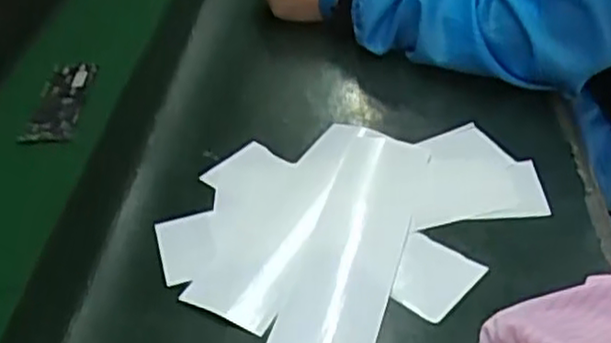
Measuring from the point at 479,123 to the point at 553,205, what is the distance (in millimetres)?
101

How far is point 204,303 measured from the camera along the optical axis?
0.45 m

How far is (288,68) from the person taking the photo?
26.41 inches

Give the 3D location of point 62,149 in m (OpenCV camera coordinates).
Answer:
(-0.206, -0.018, 0.614)

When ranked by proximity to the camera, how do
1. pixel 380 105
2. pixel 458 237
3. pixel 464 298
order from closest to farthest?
pixel 464 298, pixel 458 237, pixel 380 105

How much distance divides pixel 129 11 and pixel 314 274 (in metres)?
0.58

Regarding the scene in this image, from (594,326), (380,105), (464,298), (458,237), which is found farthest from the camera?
(380,105)

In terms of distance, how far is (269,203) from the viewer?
515mm

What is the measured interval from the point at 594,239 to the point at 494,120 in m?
0.14

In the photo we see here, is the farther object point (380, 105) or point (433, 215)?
point (380, 105)

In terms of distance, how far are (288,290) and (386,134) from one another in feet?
0.60

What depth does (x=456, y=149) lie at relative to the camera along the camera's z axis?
0.56 m

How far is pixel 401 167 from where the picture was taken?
54.4 cm

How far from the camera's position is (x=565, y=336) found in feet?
1.16

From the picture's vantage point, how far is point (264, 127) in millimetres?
616

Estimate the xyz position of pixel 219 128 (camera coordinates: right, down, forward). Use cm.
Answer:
(-7.1, -3.5, 59.8)

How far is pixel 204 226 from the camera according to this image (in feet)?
1.66

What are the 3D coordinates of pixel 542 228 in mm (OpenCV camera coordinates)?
(162, 39, 489)

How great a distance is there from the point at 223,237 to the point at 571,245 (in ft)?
0.77

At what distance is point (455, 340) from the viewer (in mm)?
426

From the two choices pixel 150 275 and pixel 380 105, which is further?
pixel 380 105

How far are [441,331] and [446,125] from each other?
0.658ft

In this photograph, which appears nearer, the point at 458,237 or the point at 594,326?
the point at 594,326
